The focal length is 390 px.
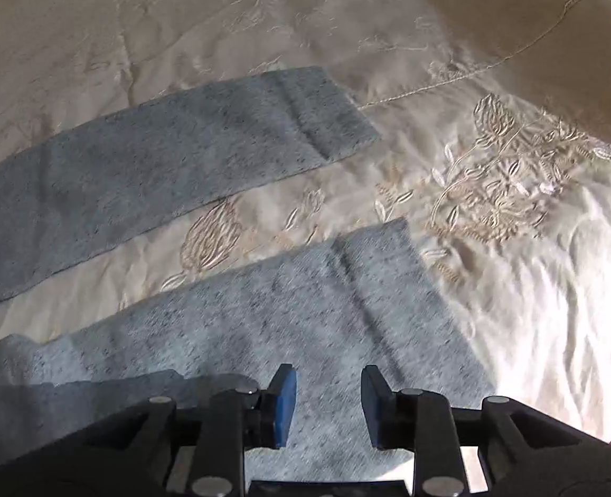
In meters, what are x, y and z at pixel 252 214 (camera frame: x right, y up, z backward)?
(-0.035, 0.023, -0.261)

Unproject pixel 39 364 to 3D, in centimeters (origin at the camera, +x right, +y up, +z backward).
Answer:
(-17.6, -7.0, -20.7)

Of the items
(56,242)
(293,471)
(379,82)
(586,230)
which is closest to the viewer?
(293,471)

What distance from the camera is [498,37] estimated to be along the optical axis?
0.350 m

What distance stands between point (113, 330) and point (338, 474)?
0.155 meters

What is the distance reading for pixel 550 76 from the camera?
30.8cm

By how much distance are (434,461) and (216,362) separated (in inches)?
6.51

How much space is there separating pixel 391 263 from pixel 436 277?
0.029 meters

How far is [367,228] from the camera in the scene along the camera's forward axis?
0.246m

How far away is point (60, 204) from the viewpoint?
28.2 cm

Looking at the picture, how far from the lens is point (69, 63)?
400mm

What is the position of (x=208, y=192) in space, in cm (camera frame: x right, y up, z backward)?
(-6.8, 4.0, -27.1)

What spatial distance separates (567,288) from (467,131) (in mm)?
146

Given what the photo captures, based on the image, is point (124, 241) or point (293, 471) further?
point (124, 241)

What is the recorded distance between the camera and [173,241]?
0.254 m

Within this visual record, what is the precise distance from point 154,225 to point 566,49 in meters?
0.415

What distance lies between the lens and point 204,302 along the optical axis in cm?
22.7

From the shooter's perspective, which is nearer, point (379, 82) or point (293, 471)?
point (293, 471)

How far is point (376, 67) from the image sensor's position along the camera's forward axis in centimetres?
34.2

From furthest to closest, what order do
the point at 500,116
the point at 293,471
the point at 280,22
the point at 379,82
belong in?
the point at 280,22 → the point at 379,82 → the point at 500,116 → the point at 293,471

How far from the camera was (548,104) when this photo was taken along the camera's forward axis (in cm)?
29.5

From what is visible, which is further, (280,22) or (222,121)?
(280,22)

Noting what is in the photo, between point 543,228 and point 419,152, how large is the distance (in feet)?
0.350
